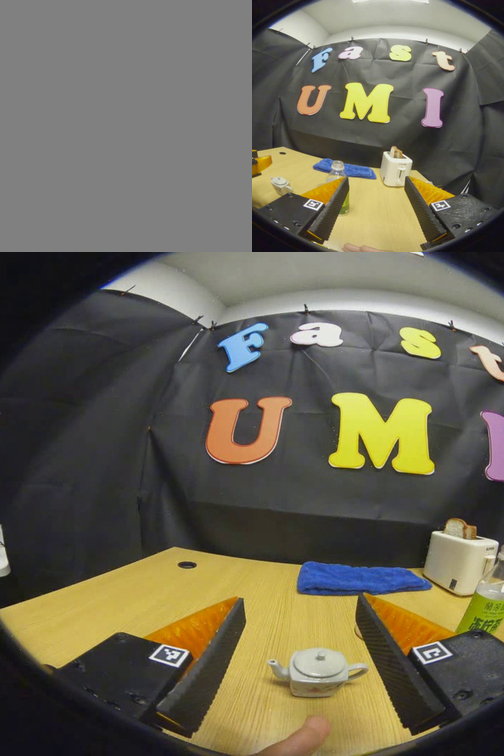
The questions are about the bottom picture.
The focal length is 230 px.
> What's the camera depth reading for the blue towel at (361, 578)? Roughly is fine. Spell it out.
Four hundred fifty-one millimetres
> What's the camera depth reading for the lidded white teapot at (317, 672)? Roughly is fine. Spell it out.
One hundred forty millimetres
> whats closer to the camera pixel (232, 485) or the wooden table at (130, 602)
The wooden table at (130, 602)
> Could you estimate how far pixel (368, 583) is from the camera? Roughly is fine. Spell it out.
Four hundred twenty millimetres
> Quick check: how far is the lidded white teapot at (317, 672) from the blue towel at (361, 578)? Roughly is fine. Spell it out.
Three hundred seventy-two millimetres
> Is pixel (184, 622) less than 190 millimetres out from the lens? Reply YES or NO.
YES
